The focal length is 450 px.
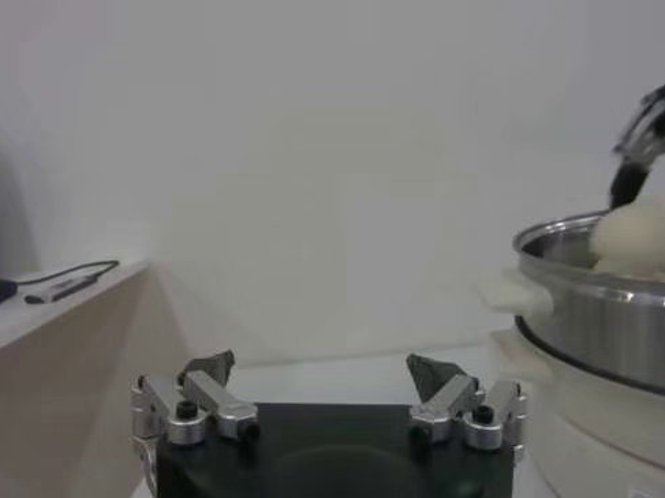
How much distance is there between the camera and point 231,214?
2.286 feet

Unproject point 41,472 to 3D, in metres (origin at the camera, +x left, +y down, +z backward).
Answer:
(0.551, 0.424, -0.807)

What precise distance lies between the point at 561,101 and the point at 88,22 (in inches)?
27.64

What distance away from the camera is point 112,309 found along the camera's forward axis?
737 millimetres

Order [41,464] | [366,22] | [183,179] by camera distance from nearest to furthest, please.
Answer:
[366,22] < [183,179] < [41,464]

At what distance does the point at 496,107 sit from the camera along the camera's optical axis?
647 mm

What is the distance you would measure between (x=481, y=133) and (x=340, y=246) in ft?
0.854

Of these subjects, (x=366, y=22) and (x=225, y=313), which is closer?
(x=366, y=22)

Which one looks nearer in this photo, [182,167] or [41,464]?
[182,167]

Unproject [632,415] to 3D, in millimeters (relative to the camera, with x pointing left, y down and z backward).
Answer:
(-198, 110, -306)

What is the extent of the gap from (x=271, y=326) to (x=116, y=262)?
0.259 metres

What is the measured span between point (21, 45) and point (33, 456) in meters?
0.724

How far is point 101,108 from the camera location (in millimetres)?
678

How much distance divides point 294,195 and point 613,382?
0.483 m

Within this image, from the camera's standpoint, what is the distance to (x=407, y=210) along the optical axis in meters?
0.681

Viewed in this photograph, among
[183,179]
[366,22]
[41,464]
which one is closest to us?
[366,22]

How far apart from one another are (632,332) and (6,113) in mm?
862

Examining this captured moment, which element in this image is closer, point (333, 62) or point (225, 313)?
point (333, 62)

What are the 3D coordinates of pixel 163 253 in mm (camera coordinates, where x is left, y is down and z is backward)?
(276, 7, -714)

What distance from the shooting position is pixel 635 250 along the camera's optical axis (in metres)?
0.361

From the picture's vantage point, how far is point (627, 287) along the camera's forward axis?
0.286 m

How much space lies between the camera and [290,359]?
2.409ft

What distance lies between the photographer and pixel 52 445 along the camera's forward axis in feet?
2.605
